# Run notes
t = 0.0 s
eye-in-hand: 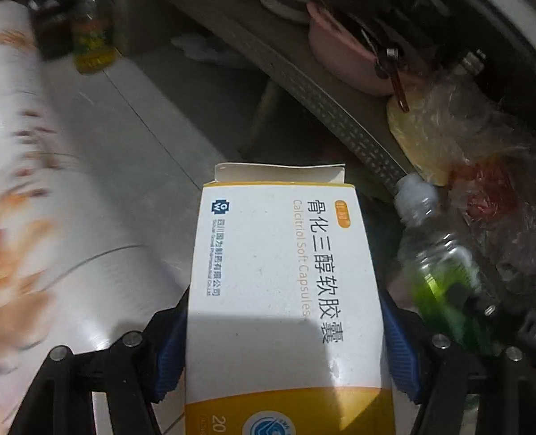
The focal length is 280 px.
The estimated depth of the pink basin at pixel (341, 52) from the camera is 15.2 inches.
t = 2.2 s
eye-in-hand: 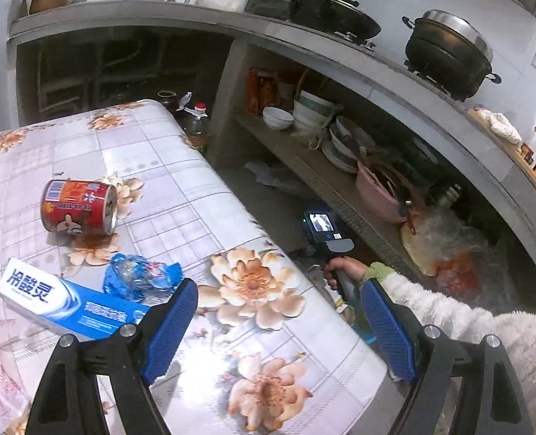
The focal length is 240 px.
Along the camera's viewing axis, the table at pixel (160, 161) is 14.9 inches out.
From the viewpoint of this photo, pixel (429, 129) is 16.4 inches away.
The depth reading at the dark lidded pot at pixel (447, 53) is 15.2 inches.
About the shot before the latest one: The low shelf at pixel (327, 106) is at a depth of 17.3 inches.
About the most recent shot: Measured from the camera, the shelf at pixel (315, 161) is 31.9 inches away.
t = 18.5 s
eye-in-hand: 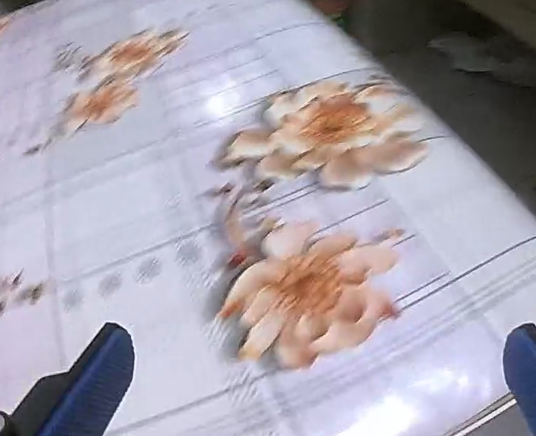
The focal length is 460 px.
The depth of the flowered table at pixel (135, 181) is 11.8 inches.
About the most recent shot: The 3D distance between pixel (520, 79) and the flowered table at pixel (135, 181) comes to 43.0 inches.
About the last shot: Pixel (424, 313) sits 8.1 inches from the camera.
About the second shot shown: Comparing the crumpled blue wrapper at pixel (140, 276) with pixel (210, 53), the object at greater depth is pixel (210, 53).
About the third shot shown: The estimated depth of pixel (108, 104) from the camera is 14.5 inches.
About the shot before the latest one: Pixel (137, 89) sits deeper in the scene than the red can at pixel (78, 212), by 33.1 inches.
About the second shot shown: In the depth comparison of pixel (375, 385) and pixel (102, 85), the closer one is pixel (375, 385).
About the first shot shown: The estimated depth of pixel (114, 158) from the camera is 25.5 inches.
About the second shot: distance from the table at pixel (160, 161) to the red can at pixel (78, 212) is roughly 8.0 inches
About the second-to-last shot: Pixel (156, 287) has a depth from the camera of 8.4 inches.
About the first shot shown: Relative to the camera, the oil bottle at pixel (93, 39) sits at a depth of 24.1 inches.
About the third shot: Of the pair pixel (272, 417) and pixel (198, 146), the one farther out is pixel (198, 146).
